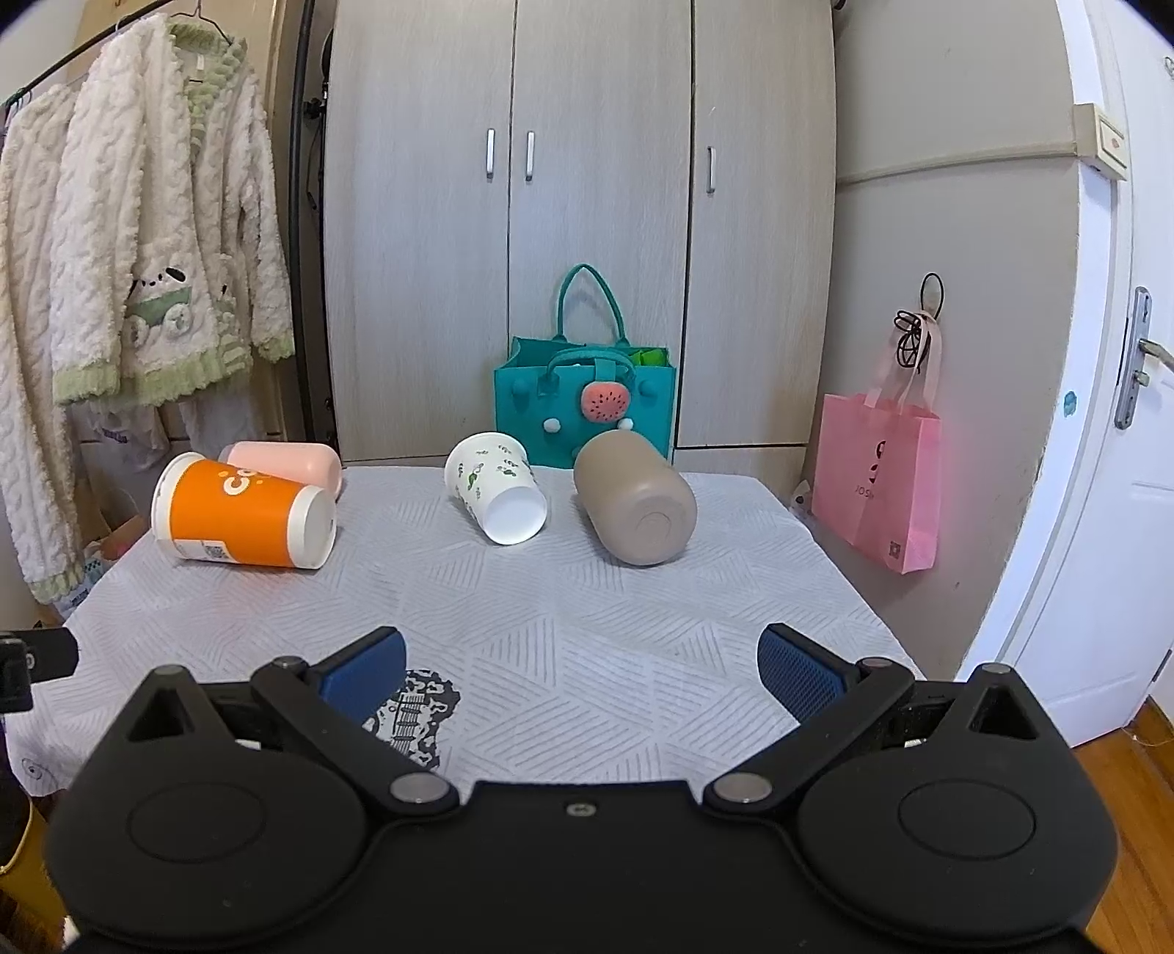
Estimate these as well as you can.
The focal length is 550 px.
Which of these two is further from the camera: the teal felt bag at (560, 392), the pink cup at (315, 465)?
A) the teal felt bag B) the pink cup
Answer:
A
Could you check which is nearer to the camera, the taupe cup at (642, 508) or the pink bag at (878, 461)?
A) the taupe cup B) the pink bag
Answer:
A
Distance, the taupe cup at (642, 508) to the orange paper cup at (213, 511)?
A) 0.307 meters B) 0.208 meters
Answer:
A
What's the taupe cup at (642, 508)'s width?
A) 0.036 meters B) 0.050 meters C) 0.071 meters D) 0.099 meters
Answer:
C
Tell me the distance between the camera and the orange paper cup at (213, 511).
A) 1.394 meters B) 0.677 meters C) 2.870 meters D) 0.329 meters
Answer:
D
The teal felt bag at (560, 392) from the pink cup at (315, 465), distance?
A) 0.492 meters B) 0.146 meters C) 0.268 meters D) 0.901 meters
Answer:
A
